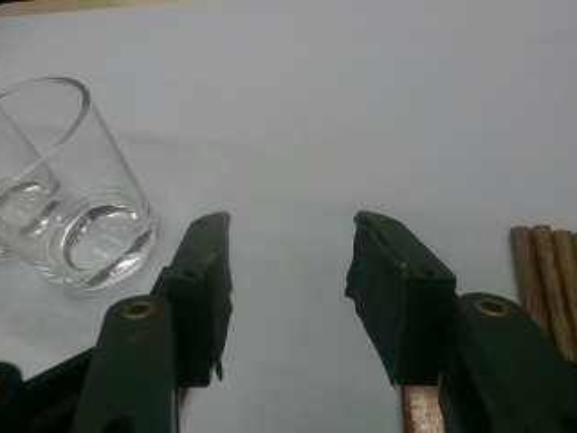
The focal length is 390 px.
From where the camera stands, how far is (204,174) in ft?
0.782

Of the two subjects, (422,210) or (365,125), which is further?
(365,125)

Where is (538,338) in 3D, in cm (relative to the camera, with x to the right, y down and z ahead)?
(3.9, 1.9, 6.5)

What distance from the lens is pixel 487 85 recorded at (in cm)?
24.8

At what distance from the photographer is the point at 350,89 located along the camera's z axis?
0.268 metres

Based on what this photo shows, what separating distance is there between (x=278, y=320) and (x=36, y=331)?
124 mm

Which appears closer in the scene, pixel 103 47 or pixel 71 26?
pixel 103 47

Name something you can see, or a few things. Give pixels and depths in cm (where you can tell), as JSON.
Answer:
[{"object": "slatted brown wooden mat", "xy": [570, 291], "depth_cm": 15.7}, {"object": "clear glass cup", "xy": [45, 181]}, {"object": "white table mat", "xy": [381, 109], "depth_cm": 25.0}]

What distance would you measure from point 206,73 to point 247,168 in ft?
0.400

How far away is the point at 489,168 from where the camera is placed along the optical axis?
8.21 inches

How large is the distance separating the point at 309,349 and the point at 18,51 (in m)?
0.451

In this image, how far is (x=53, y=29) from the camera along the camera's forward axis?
42.3 cm

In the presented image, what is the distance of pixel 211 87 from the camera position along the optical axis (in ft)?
0.972

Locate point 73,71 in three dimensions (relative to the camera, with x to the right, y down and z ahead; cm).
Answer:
(-20.3, -13.7, 35.3)

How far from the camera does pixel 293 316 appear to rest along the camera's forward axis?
0.571ft

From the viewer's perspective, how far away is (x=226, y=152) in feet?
0.812

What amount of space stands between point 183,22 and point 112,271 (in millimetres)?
282

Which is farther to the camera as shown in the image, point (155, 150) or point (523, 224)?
point (155, 150)
